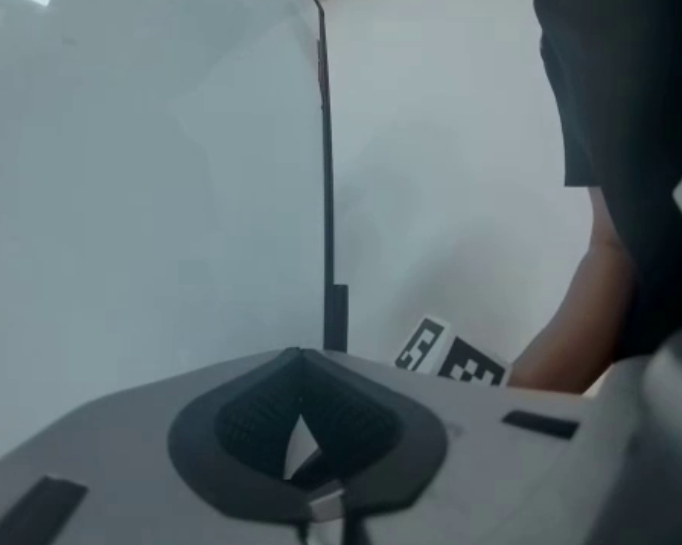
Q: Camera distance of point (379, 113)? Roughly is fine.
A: About 0.63 m
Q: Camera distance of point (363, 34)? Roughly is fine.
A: About 0.66 m
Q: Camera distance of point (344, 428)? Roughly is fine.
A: About 0.08 m
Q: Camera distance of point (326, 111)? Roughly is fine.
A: About 0.28 m
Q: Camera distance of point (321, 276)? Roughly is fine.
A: About 0.26 m
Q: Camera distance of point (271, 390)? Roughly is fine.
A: About 0.09 m
